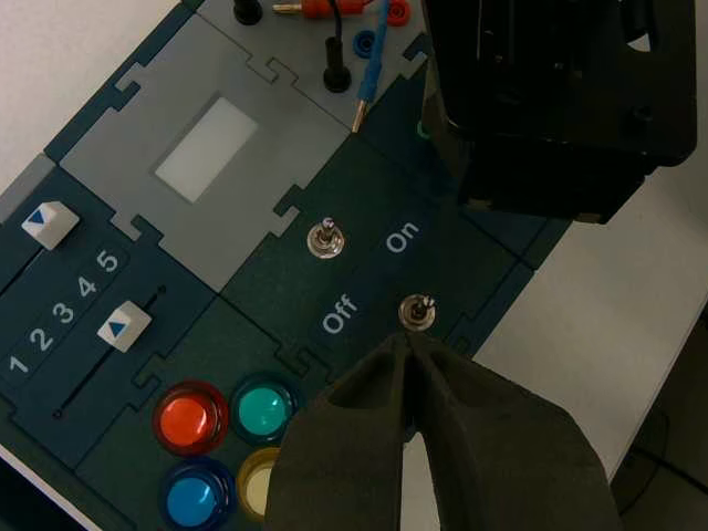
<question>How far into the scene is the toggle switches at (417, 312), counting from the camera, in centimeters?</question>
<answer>21.9</answer>
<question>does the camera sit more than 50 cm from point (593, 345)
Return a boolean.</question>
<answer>False</answer>
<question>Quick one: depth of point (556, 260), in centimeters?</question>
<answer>30.2</answer>
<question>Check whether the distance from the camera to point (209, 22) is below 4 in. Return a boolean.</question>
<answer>False</answer>
